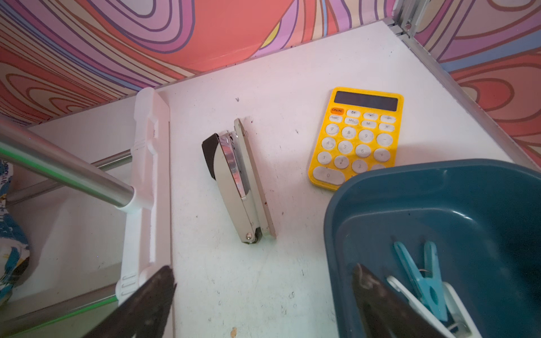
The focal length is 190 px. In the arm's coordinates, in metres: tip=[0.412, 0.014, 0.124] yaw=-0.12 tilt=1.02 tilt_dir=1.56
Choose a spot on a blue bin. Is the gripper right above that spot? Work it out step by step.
Blue bin: pixel (454, 210)
Spot straight below the gripper: (281, 284)
Gap right in the image ≈ 0.171 m
Gap up in the image ≈ 0.058 m
Image right, in the arm's axes = (cos(yaw), sin(yaw)) = (cos(-0.12), sin(-0.12)) = (0.993, -0.120)
Image up, in the arm's axes = (-sin(yaw), cos(yaw)) = (0.120, 0.993)
Move = gap right · image right + gap up · image up = 0.171 · (0.993, -0.120) + 0.058 · (0.120, 0.993) = (0.177, 0.037) m
Goal = tip + move = (0.412, 0.014) + (0.177, 0.037) = (0.589, 0.051) m
Distance to move = √(0.177² + 0.037²) = 0.181 m
Lined up (within 0.02 m)? 0.181 ≥ 0.02, so no
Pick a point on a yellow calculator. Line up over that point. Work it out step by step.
Yellow calculator: pixel (357, 138)
Spot straight below the gripper: (281, 284)
Gap right in the image ≈ 0.101 m
Gap up in the image ≈ 0.144 m
Image right, in the arm's axes = (cos(yaw), sin(yaw)) = (cos(-0.12), sin(-0.12)) = (0.993, -0.120)
Image up, in the arm's axes = (-sin(yaw), cos(yaw)) = (0.120, 0.993)
Move = gap right · image right + gap up · image up = 0.101 · (0.993, -0.120) + 0.144 · (0.120, 0.993) = (0.118, 0.131) m
Goal = tip + move = (0.412, 0.014) + (0.118, 0.131) = (0.530, 0.145) m
Distance to move = √(0.118² + 0.131²) = 0.176 m
Lined up before moving (within 0.02 m)? 0.176 ≥ 0.02, so no
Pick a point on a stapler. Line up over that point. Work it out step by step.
Stapler: pixel (237, 181)
Spot straight below the gripper: (281, 284)
Gap right in the image ≈ -0.044 m
Gap up in the image ≈ 0.097 m
Image right, in the arm's axes = (cos(yaw), sin(yaw)) = (cos(-0.12), sin(-0.12)) = (0.993, -0.120)
Image up, in the arm's axes = (-sin(yaw), cos(yaw)) = (0.120, 0.993)
Move = gap right · image right + gap up · image up = -0.044 · (0.993, -0.120) + 0.097 · (0.120, 0.993) = (-0.032, 0.102) m
Goal = tip + move = (0.412, 0.014) + (-0.032, 0.102) = (0.380, 0.116) m
Distance to move = √((-0.032)² + 0.102²) = 0.107 m
Lined up before moving (within 0.02 m)? 0.107 ≥ 0.02, so no
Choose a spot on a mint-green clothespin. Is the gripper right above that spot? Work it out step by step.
Mint-green clothespin: pixel (434, 286)
Spot straight below the gripper: (281, 284)
Gap right in the image ≈ 0.126 m
Gap up in the image ≈ -0.001 m
Image right, in the arm's axes = (cos(yaw), sin(yaw)) = (cos(-0.12), sin(-0.12)) = (0.993, -0.120)
Image up, in the arm's axes = (-sin(yaw), cos(yaw)) = (0.120, 0.993)
Move = gap right · image right + gap up · image up = 0.126 · (0.993, -0.120) + (-0.001) · (0.120, 0.993) = (0.125, -0.016) m
Goal = tip + move = (0.412, 0.014) + (0.125, -0.016) = (0.537, -0.002) m
Distance to move = √(0.125² + (-0.016)²) = 0.126 m
Lined up (within 0.02 m)? 0.126 ≥ 0.02, so no
